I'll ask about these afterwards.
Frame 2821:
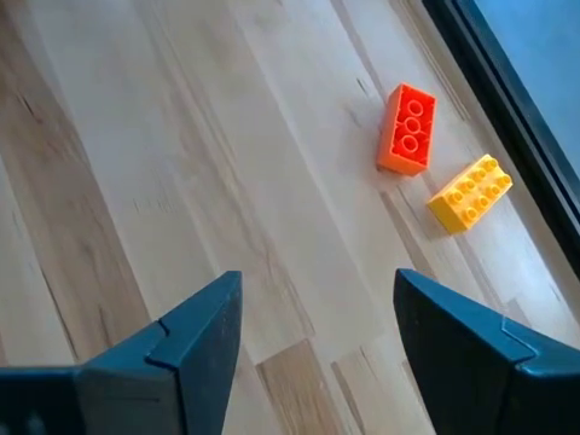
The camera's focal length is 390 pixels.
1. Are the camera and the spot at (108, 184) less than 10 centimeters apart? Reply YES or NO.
NO
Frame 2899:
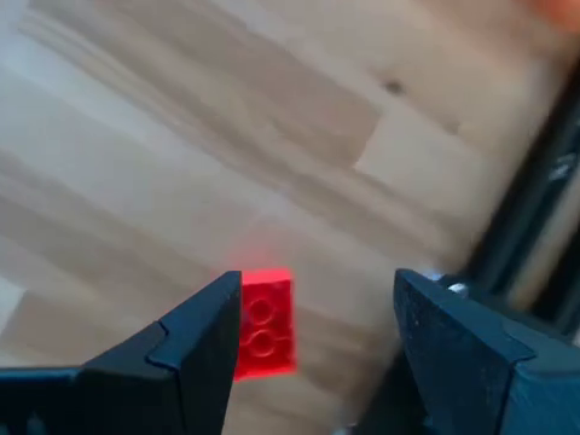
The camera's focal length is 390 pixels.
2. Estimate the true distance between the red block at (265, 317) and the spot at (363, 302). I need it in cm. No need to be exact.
6 centimeters
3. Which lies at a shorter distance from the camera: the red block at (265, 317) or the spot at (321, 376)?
The red block at (265, 317)
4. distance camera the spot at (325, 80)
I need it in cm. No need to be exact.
21 centimeters
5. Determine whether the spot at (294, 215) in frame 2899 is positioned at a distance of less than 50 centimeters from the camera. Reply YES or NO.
YES
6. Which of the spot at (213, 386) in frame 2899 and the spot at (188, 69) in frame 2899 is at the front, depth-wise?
The spot at (213, 386) in frame 2899
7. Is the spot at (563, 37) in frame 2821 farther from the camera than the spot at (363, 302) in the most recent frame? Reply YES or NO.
YES
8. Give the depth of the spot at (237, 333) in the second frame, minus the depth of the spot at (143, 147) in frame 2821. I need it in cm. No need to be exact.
-16 centimeters
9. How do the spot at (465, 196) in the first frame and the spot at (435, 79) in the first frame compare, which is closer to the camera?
The spot at (465, 196) in the first frame
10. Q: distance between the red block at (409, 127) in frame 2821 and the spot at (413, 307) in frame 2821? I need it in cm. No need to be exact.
24 centimeters
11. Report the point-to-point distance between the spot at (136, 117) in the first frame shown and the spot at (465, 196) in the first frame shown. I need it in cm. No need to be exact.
24 centimeters
